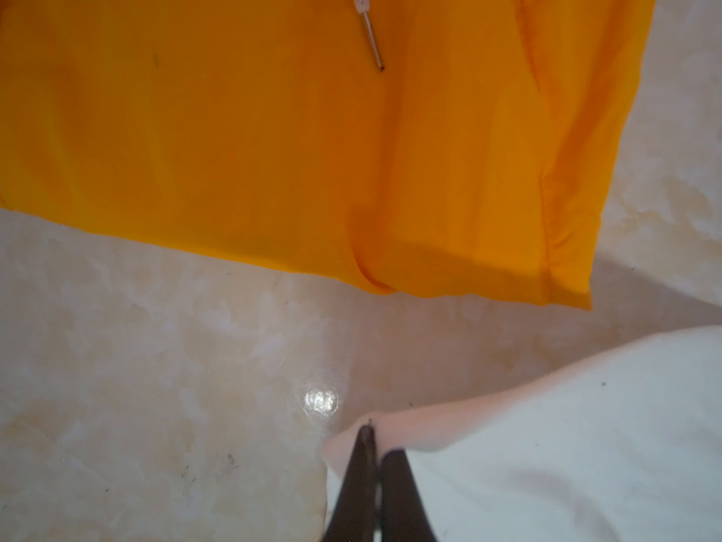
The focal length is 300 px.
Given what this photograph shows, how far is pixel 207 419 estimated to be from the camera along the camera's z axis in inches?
7.71

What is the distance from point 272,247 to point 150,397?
14.1 centimetres

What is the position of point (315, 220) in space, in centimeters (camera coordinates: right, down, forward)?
(-1.8, -1.9, 12.1)

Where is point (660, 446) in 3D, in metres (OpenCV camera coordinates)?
(0.192, 0.104, 0.182)

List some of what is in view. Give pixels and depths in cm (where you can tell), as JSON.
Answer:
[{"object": "shorts", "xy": [283, 140], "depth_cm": 11.5}, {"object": "white T-shirt", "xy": [611, 446]}]

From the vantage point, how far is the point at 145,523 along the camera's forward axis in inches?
8.50

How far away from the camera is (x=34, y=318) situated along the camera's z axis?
0.197 meters

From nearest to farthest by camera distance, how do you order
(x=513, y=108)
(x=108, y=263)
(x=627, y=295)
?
(x=513, y=108) < (x=627, y=295) < (x=108, y=263)

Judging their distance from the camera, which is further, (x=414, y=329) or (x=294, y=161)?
(x=414, y=329)

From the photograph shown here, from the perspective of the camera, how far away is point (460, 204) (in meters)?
0.116

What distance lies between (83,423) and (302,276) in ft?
0.570

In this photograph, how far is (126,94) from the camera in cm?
12.6

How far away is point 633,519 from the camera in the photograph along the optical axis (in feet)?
0.625

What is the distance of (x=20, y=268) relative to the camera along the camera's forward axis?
193mm

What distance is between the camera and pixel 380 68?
11.6 centimetres

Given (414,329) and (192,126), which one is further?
(414,329)

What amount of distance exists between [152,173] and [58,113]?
0.173ft

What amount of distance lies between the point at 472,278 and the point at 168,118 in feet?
0.443
